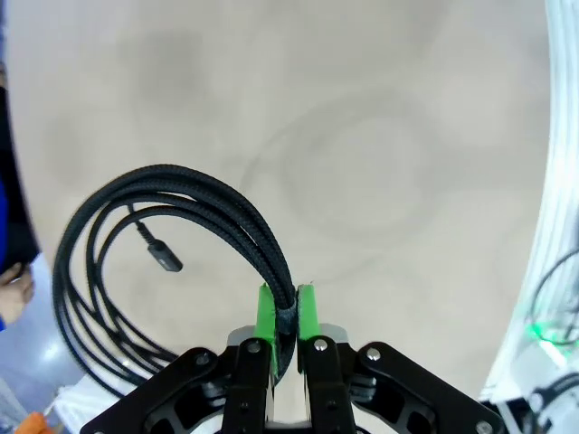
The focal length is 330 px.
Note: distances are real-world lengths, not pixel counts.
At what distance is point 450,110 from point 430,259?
0.14m

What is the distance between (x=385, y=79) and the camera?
0.808 ft

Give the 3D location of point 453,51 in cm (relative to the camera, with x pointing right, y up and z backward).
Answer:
(14.2, 14.7, -23.1)

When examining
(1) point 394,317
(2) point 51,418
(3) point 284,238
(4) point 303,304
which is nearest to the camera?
(4) point 303,304

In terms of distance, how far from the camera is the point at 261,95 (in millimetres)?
259

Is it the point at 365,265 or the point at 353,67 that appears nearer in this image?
the point at 353,67

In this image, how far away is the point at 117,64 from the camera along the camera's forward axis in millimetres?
253

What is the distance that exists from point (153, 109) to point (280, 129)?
0.12 m

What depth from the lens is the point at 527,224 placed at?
0.28m

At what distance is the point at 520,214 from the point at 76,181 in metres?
0.47

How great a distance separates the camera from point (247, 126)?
27.0 centimetres

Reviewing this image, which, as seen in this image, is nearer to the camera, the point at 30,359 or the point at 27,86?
the point at 27,86

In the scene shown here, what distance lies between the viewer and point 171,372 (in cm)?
9.1

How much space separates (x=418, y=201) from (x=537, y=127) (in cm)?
15.0

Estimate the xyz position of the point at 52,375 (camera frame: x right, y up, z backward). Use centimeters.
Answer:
(-177.0, -115.0, -182.3)

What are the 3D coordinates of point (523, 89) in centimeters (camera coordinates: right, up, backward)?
(22.1, 12.6, -23.4)

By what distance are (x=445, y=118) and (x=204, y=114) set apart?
21.0 centimetres

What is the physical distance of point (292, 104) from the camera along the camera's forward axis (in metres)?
0.26

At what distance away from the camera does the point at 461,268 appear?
30.6 cm

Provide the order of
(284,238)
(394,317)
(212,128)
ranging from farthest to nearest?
(394,317)
(284,238)
(212,128)

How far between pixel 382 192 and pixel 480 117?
4.60 inches

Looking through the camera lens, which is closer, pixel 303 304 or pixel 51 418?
pixel 303 304

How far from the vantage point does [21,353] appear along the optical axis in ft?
5.86
